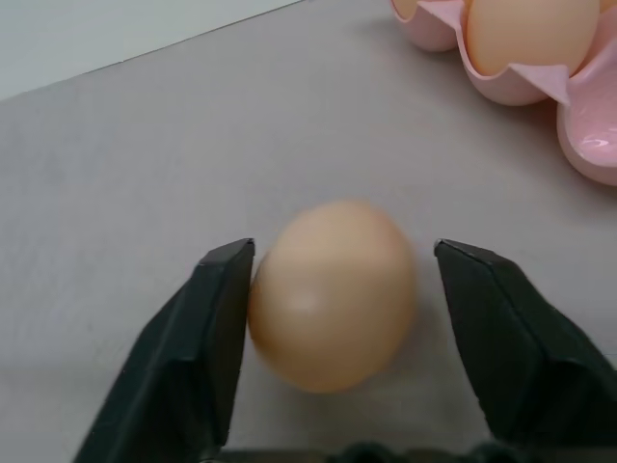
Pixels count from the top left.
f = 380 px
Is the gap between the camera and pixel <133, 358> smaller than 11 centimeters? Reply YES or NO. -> YES
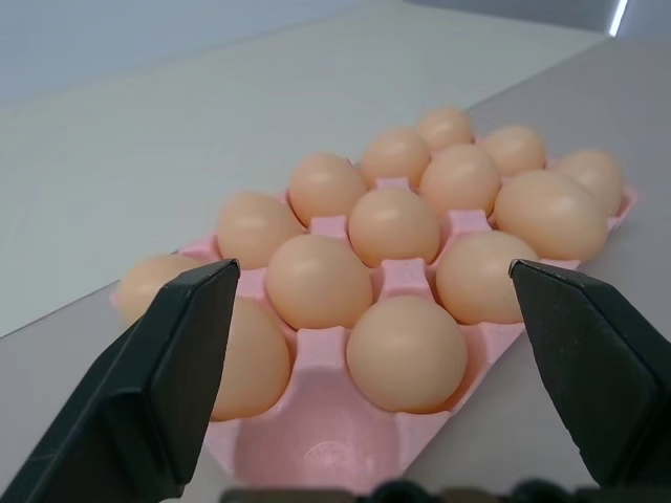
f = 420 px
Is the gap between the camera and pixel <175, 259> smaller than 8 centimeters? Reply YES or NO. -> NO
